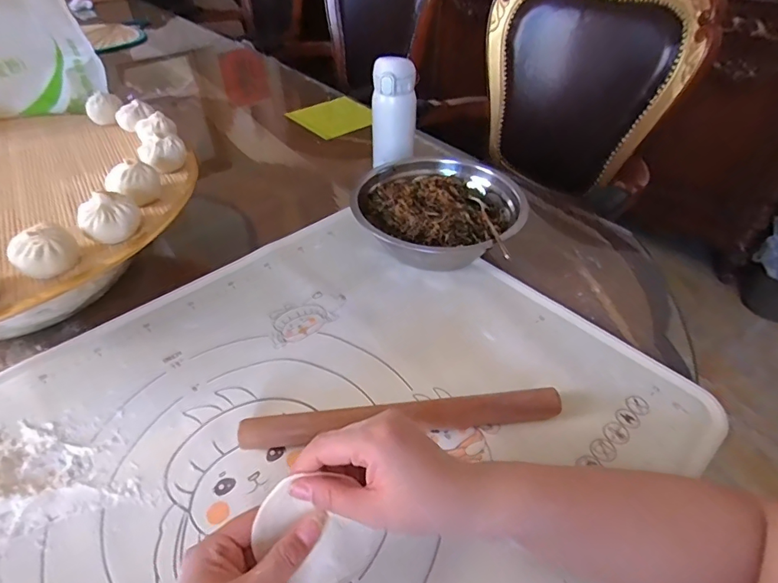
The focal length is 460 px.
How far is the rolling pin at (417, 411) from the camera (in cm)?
39.0
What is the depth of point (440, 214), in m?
0.539
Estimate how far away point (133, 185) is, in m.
0.415
